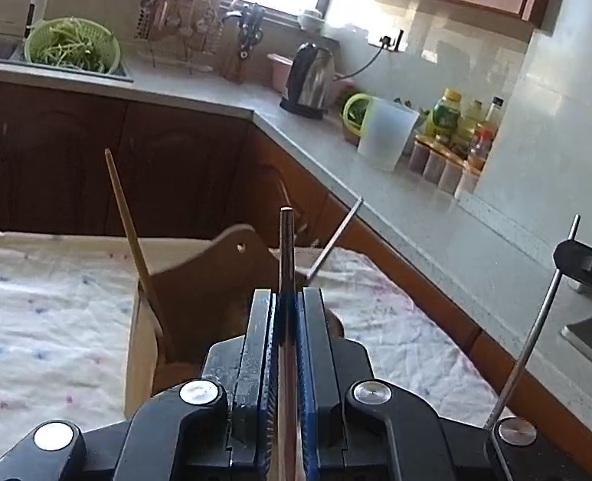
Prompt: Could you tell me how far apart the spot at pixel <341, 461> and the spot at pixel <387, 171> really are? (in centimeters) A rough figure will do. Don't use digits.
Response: One hundred twelve centimetres.

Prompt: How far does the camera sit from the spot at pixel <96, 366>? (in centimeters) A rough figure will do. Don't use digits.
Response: Forty centimetres.

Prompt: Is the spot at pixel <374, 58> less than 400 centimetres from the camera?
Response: Yep.

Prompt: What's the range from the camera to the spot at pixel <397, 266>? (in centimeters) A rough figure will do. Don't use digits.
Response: Eighty-one centimetres.

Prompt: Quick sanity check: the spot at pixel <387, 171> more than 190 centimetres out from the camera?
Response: Nope.

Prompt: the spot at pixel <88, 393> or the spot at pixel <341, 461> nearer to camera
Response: The spot at pixel <341, 461>.

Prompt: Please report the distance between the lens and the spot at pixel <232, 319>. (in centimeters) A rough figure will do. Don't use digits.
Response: Thirty-four centimetres.

